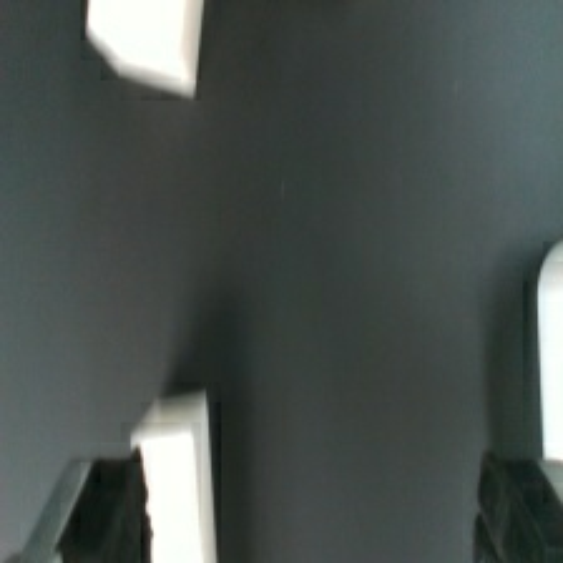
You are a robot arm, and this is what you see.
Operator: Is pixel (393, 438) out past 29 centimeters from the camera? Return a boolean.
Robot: False
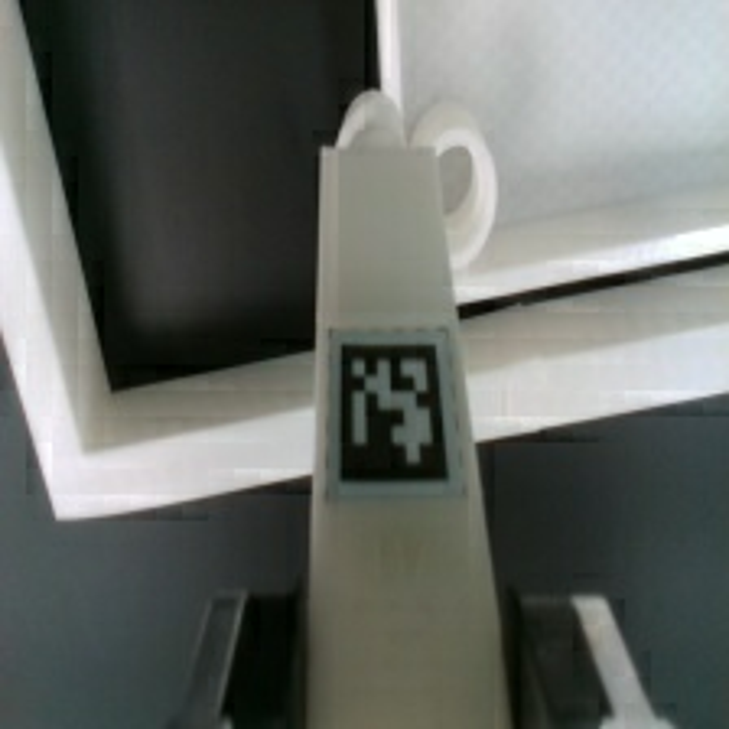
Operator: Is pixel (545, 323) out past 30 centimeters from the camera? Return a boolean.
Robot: False
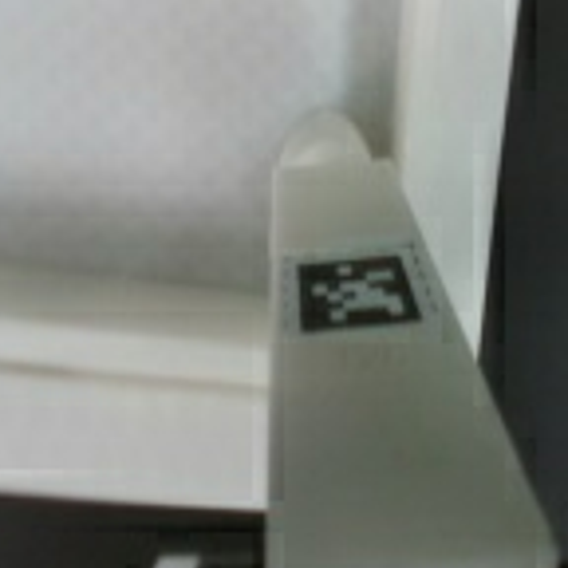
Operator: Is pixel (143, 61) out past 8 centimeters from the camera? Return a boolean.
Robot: True
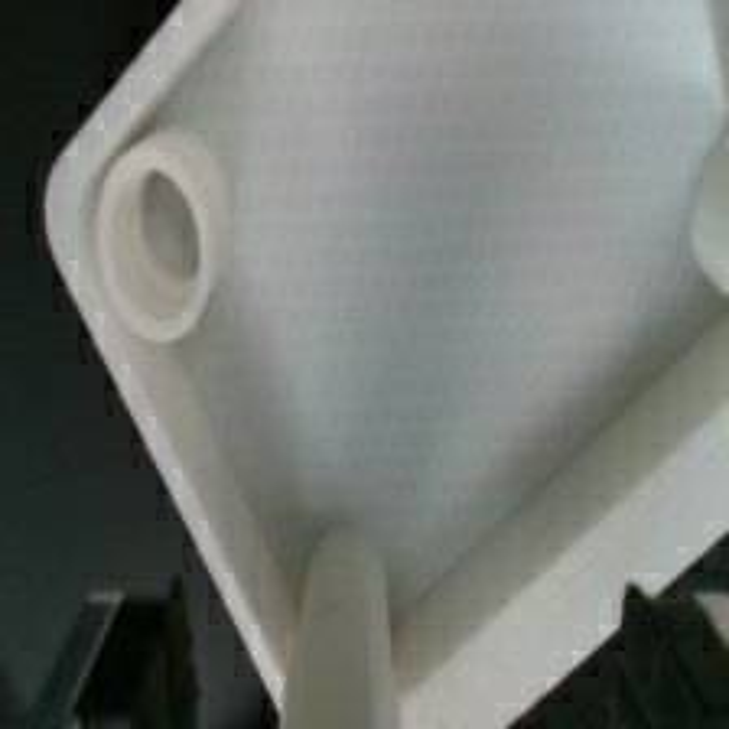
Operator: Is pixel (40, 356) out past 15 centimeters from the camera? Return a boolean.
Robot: True
